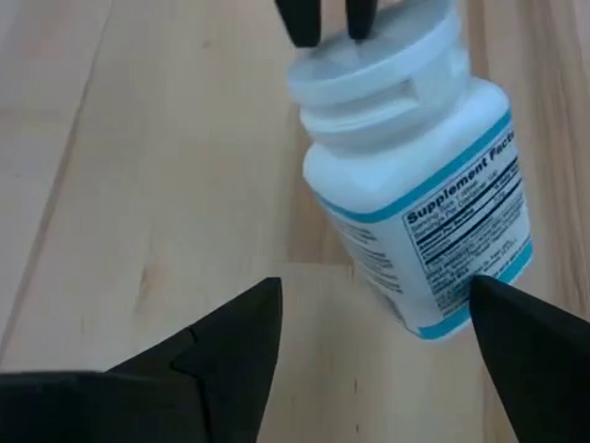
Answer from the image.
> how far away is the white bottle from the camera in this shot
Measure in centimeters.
8.5
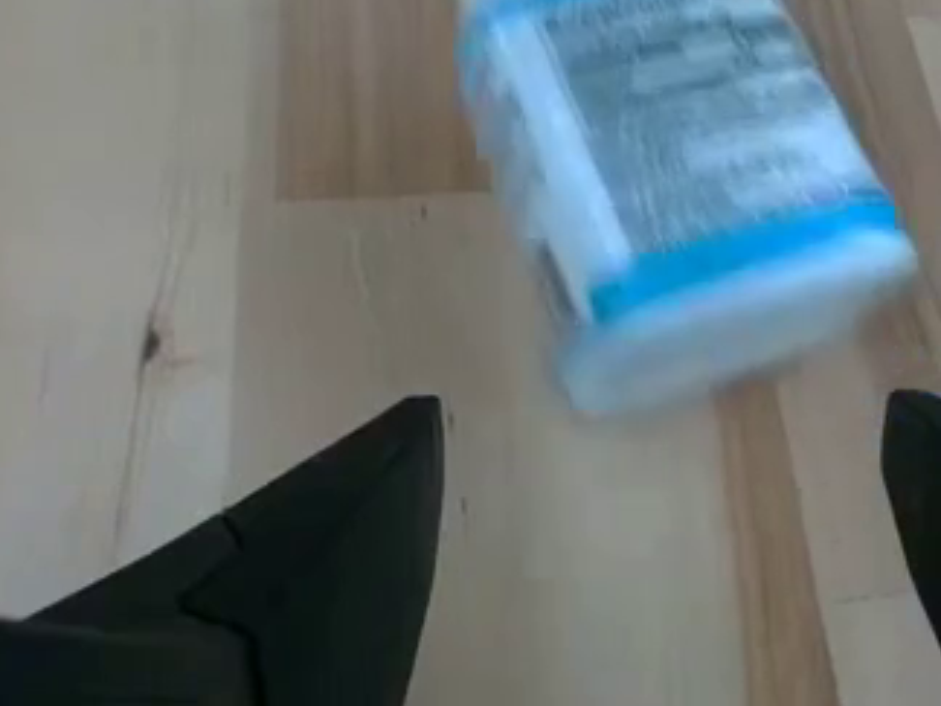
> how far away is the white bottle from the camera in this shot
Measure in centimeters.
12.6
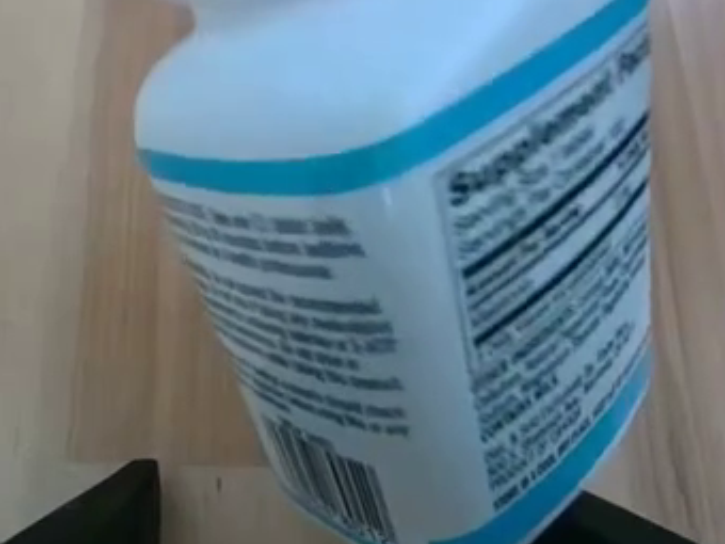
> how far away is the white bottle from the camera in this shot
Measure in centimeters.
5.1
